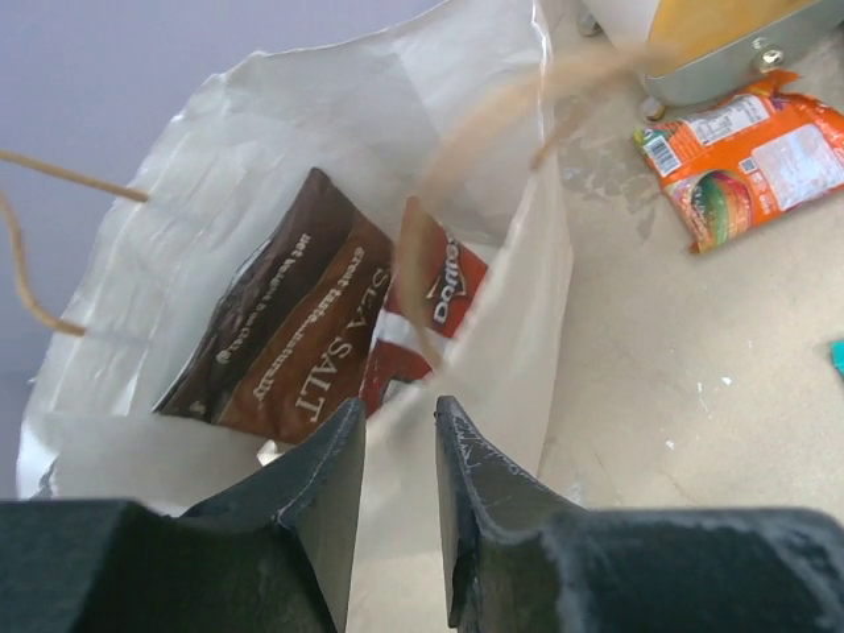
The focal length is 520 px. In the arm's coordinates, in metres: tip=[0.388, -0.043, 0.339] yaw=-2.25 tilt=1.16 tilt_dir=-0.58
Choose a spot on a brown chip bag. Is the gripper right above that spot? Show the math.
Brown chip bag: at (280, 356)
Spot straight below the gripper: (499, 461)
Gap right in the image ≈ -0.122 m
Gap up in the image ≈ 0.058 m
Image right, in the arm's axes = (cos(yaw), sin(yaw)) = (cos(-2.25), sin(-2.25)) = (-0.628, -0.778)
Image up, in the arm's axes = (-sin(yaw), cos(yaw)) = (0.778, -0.628)
Move = gap right × image right + gap up × image up = -0.122 × (-0.628, -0.778) + 0.058 × (0.778, -0.628) = (0.122, 0.058) m
Target = tip + move = (0.388, -0.043) + (0.122, 0.058) = (0.510, 0.015) m
Length of the move = √(0.122² + 0.058²) = 0.135 m
Lined up (within 0.02 m)? 0.135 ≥ 0.02, so no
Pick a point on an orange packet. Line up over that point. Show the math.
Orange packet: at (740, 164)
Spot straight below the gripper: (499, 461)
Gap right in the image ≈ 0.222 m
Gap up in the image ≈ 0.239 m
Image right, in the arm's axes = (cos(yaw), sin(yaw)) = (cos(-2.25), sin(-2.25)) = (-0.628, -0.778)
Image up, in the arm's axes = (-sin(yaw), cos(yaw)) = (0.778, -0.628)
Move = gap right × image right + gap up × image up = 0.222 × (-0.628, -0.778) + 0.239 × (0.778, -0.628) = (0.047, -0.323) m
Target = tip + move = (0.388, -0.043) + (0.047, -0.323) = (0.435, -0.366) m
Length of the move = √(0.047² + (-0.323)²) = 0.326 m
Lined up to begin with (within 0.02 m)? 0.326 ≥ 0.02, so no
